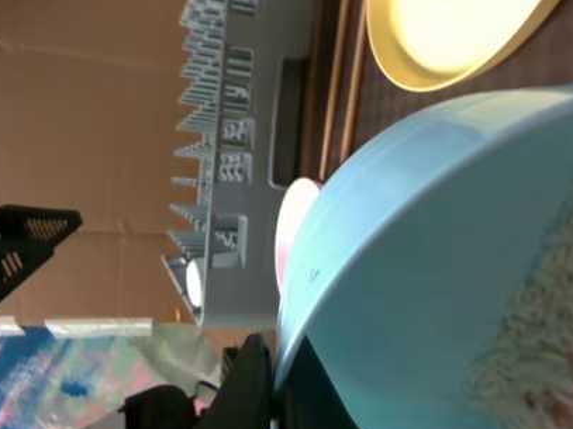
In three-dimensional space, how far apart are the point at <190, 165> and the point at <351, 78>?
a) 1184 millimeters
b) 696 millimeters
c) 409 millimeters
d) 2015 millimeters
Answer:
b)
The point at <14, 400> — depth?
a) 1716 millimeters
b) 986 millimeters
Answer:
b)
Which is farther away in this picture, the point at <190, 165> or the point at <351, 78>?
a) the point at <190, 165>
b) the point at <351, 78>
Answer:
a)
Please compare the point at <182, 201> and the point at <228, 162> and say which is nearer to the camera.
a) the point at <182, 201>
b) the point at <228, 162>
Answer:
b)
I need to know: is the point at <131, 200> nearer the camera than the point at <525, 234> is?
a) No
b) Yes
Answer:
a)
